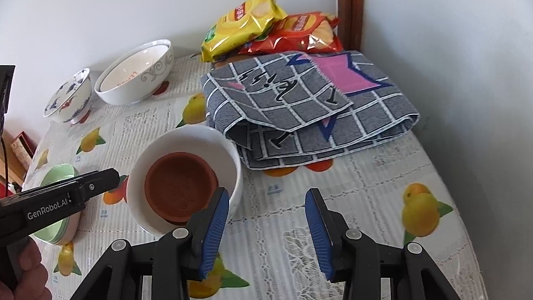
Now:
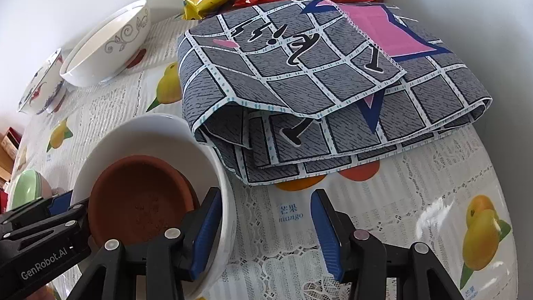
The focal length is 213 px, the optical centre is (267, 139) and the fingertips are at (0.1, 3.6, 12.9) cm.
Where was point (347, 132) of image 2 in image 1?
[310, 141]
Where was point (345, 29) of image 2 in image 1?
[314, 76]
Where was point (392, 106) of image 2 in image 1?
[342, 125]
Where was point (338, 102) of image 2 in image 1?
[303, 123]
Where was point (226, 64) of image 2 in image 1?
[238, 99]
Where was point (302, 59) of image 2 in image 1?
[285, 97]
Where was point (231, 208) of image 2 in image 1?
[240, 185]
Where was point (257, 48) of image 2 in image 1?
[256, 89]
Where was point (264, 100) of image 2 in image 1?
[259, 120]
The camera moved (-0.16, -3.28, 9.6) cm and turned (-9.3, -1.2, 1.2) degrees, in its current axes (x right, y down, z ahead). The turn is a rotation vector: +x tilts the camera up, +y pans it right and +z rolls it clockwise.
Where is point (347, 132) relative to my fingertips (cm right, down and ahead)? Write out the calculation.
Same point in image 1: (310, 141)
Lens distortion: too large to triangulate
Estimated depth ≈ 14.0 cm
Right of the camera ≈ 5.6 cm
Down from the camera ≈ -0.5 cm
Offset = (right, down, depth) − fingertips = (5.6, -0.5, 14.0) − (0.1, 3.6, 12.9) = (5.5, -4.1, 1.1) cm
If I closed now, would that point be between the fingertips? no
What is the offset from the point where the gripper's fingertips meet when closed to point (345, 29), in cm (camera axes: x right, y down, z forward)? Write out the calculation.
Same point in image 1: (314, 76)
Lens distortion: too large to triangulate
Estimated depth ≈ 16.9 cm
Right of the camera ≈ 7.2 cm
Down from the camera ≈ -10.2 cm
Offset = (right, down, depth) − fingertips = (7.2, -10.2, 16.9) − (0.1, 3.6, 12.9) = (7.1, -13.8, 4.0) cm
If I closed now, would that point be between the fingertips? no
